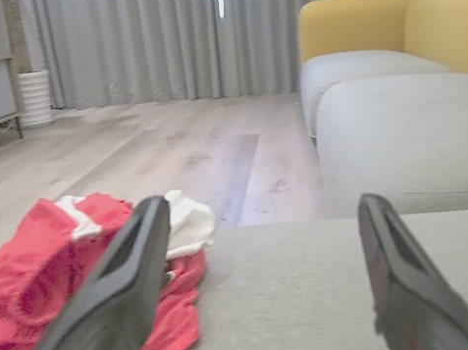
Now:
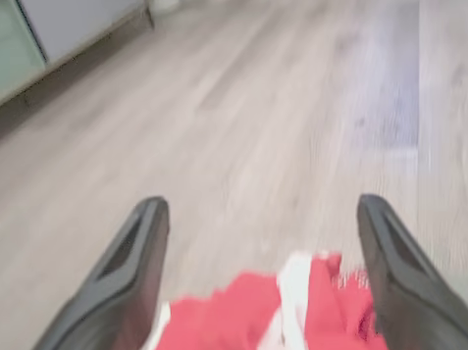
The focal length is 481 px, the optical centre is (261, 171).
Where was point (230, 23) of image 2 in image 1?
[97, 139]
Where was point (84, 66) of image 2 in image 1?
out of view
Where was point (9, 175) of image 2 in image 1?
out of view
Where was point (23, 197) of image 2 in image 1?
out of view
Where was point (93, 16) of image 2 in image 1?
out of view
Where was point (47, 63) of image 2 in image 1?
out of view
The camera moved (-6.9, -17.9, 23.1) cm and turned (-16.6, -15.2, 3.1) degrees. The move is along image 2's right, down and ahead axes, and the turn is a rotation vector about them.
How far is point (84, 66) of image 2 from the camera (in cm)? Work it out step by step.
Same point in image 1: out of view, so can't triangulate
Depth by eye ≈ 246.0 cm
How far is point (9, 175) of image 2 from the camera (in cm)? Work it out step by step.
Same point in image 1: out of view, so can't triangulate
Depth by eye ≈ 154.0 cm
